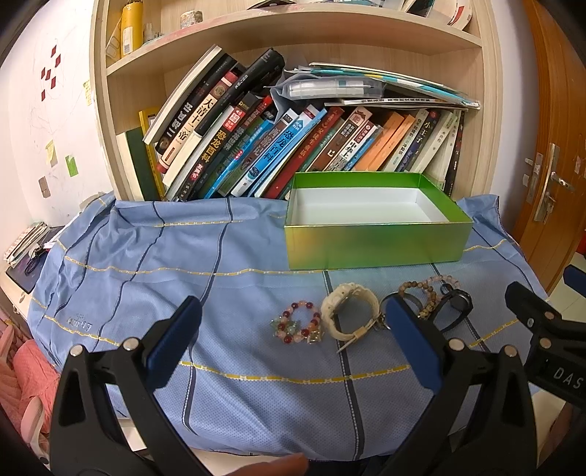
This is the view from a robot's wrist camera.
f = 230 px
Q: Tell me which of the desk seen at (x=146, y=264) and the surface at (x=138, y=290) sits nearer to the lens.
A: the surface at (x=138, y=290)
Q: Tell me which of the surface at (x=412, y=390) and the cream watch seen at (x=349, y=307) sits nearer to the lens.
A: the surface at (x=412, y=390)
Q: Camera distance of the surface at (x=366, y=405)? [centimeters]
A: It's roughly 15.2 centimeters from the lens.
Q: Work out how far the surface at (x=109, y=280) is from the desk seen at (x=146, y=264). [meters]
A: 0.084 meters or so.
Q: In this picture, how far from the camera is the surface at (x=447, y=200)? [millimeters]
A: The camera is 320 millimeters from the surface at (x=447, y=200).
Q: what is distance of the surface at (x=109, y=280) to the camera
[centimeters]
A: Roughly 29.8 centimeters.
